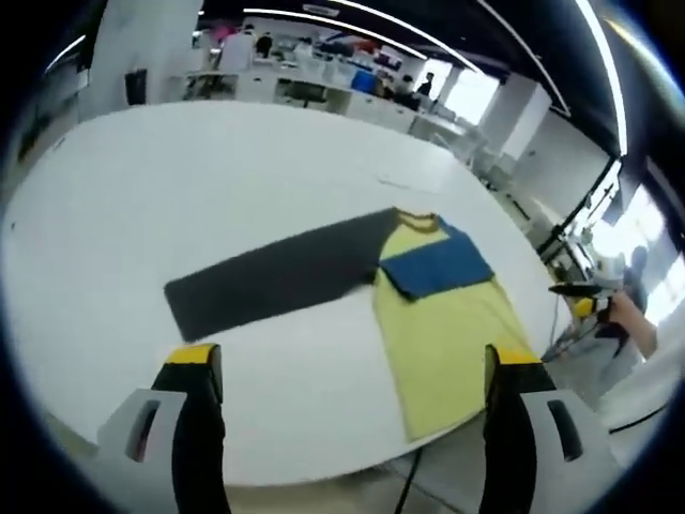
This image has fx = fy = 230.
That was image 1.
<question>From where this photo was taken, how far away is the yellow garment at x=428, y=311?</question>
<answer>35 cm</answer>
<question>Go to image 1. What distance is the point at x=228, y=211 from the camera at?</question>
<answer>35 cm</answer>
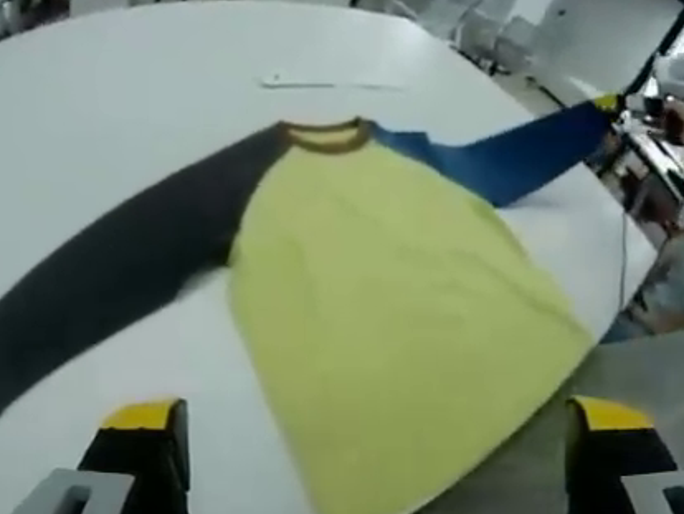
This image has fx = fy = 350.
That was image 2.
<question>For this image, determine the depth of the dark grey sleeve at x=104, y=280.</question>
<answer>26 cm</answer>
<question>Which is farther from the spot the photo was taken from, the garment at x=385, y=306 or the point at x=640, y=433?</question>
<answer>the garment at x=385, y=306</answer>
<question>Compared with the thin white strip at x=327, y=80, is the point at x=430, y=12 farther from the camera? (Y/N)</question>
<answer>Y</answer>
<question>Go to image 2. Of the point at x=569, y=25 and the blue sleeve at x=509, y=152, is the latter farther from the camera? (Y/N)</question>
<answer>N</answer>
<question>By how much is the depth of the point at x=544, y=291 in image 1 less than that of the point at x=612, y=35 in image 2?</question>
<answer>227 cm</answer>
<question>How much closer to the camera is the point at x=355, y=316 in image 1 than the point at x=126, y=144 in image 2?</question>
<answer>5 cm</answer>
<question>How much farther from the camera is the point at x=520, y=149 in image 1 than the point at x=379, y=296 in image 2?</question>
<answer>296 cm</answer>
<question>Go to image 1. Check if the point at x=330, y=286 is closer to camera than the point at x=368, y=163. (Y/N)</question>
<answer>Y</answer>
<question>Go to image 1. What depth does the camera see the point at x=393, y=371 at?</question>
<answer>26 cm</answer>
